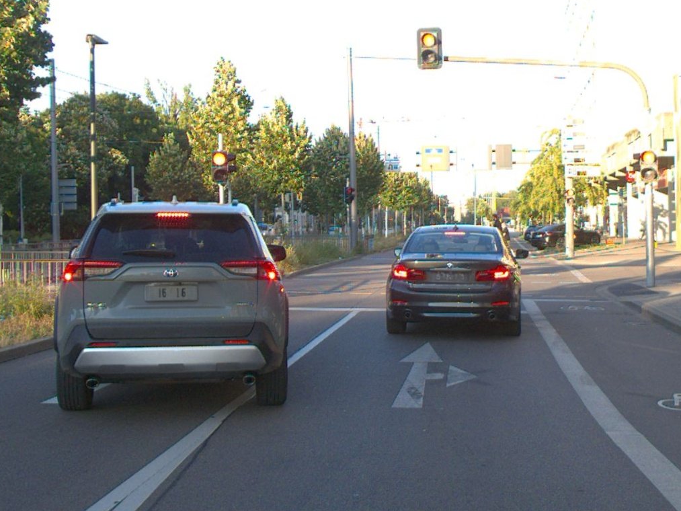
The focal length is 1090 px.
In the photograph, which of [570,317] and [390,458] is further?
[570,317]

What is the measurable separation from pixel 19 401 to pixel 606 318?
10.5 meters

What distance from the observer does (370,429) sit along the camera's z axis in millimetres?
7975

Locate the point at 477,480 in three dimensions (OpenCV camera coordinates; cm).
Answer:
(81, 127, 642)

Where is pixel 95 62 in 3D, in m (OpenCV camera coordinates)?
(-4.34, -3.28, 19.50)

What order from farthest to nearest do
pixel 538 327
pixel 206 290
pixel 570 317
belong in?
pixel 570 317 → pixel 538 327 → pixel 206 290

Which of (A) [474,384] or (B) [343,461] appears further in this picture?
(A) [474,384]

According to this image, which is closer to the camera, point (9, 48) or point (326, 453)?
point (326, 453)

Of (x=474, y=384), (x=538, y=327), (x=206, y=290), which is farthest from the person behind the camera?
(x=538, y=327)

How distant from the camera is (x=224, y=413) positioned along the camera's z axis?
28.2ft

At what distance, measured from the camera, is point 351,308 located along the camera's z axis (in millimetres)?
18573

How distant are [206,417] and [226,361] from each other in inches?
23.9

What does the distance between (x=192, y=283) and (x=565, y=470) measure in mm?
3104

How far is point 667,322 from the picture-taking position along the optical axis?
53.8 feet

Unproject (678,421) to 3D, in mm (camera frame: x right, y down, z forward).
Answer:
(2591, 1218, 8219)

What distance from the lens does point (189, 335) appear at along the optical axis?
8100 mm

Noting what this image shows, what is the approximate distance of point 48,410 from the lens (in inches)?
353

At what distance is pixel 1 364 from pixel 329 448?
5589 millimetres

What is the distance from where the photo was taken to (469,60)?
26040mm

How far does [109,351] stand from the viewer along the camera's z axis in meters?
8.06

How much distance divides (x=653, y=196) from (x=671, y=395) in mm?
63448

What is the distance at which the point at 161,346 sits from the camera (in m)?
8.08

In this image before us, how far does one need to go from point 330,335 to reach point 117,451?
719 cm
